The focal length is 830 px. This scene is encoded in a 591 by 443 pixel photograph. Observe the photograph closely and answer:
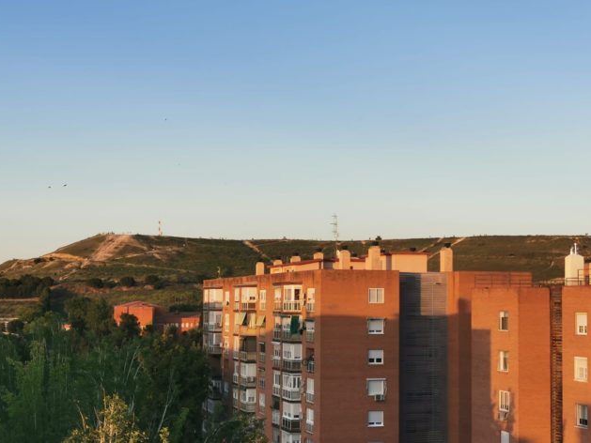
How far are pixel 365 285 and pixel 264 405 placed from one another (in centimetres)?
1457

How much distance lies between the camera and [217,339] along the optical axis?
7324cm

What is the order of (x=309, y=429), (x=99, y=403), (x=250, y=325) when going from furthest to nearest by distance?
(x=250, y=325) → (x=309, y=429) → (x=99, y=403)

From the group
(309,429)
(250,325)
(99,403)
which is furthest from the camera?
(250,325)

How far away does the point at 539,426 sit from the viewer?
142 feet

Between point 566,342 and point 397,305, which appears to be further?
point 397,305

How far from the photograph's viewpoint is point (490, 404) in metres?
46.1

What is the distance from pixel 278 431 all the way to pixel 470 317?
1577 centimetres

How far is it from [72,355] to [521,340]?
4362 centimetres

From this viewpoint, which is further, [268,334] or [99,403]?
[268,334]

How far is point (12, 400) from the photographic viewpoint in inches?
1655

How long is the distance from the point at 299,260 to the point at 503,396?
27.2 metres

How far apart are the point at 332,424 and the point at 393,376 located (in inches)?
191

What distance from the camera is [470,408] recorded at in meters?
53.0

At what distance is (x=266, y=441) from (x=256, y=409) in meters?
27.8

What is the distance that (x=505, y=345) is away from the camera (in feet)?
147

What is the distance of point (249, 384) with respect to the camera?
64.8 metres

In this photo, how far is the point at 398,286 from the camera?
53292mm

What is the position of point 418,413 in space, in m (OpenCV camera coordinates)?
(7.98, 12.47, 54.08)

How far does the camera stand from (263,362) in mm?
62527

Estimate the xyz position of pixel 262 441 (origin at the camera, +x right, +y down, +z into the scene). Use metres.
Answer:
(-1.42, 9.49, 35.87)

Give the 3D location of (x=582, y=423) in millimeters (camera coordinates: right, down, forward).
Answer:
(13604, 9615, 39585)
